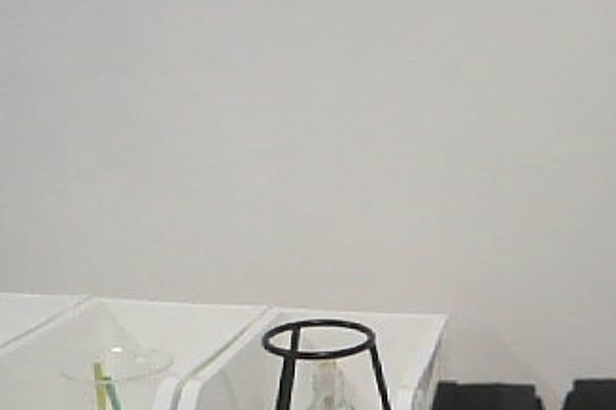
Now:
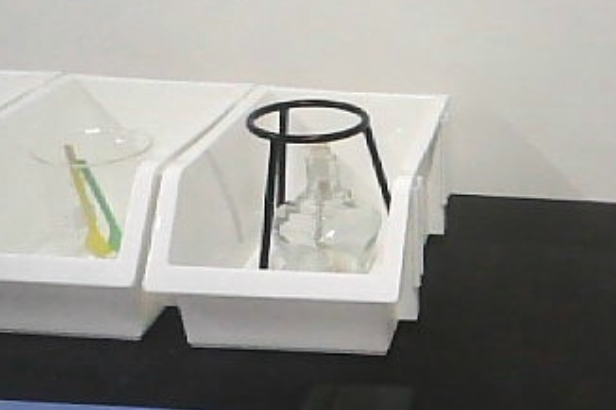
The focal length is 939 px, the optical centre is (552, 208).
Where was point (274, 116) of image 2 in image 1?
[287, 334]
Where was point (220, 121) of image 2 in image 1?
[236, 340]
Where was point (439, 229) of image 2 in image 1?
out of view
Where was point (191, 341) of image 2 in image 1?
out of view
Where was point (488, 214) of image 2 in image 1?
out of view
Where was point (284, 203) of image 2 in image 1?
out of view
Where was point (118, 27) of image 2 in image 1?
[146, 254]
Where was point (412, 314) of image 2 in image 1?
out of view
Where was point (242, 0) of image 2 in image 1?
[263, 230]
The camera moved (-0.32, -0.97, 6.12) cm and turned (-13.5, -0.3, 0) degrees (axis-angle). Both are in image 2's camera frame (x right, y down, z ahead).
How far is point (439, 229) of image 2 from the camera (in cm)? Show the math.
Same point in image 1: out of view, so can't triangulate
Depth by eye ≈ 76.2 cm
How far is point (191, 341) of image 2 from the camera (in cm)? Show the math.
Same point in image 1: out of view, so can't triangulate
Depth by eye ≈ 60.0 cm
